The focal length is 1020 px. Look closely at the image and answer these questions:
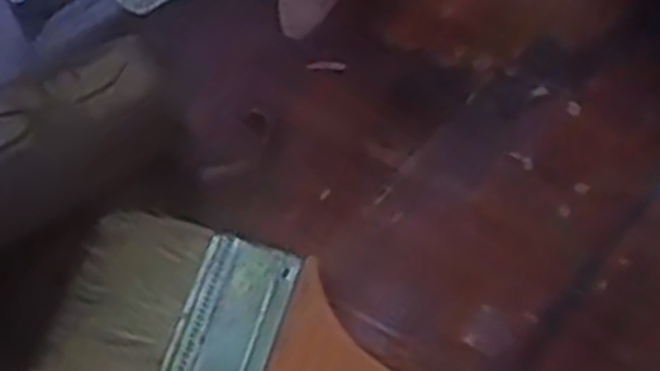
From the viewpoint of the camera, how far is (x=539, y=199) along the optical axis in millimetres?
326

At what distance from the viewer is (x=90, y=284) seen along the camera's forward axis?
0.294 metres

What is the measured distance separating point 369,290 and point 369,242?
0.051 feet

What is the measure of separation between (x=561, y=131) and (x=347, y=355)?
0.104 meters

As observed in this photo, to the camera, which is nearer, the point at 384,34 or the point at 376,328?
the point at 376,328

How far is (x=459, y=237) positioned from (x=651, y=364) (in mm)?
65

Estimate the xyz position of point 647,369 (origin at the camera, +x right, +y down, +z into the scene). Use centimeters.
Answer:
(9.0, 5.3, 30.5)

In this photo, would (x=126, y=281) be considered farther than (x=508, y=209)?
No

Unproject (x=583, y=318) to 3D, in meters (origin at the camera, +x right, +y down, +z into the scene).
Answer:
(0.074, 0.039, 0.310)

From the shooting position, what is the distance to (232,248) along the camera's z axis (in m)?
0.300

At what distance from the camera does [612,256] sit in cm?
31.8

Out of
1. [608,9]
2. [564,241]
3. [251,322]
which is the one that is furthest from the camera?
[608,9]

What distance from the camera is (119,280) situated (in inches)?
11.55

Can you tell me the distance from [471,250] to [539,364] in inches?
1.54

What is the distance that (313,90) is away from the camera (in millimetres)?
336

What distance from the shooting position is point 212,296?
29.3 cm

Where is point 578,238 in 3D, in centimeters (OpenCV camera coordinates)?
(7.4, 1.6, 32.0)

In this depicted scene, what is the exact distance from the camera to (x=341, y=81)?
338mm

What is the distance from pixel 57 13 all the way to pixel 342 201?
118mm

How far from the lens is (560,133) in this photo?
33.6 cm

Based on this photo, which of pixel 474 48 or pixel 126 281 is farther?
pixel 474 48

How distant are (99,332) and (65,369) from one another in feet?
0.047

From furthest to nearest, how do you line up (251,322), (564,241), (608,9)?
(608,9) > (564,241) > (251,322)
